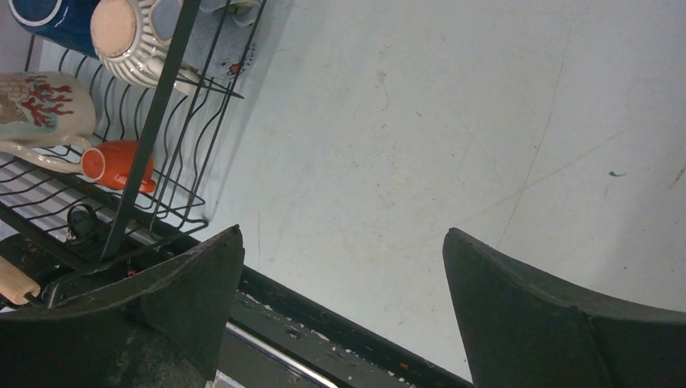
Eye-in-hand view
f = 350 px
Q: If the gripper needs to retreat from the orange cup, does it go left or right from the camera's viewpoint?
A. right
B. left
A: A. right
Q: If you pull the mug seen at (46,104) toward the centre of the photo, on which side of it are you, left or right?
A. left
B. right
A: B. right
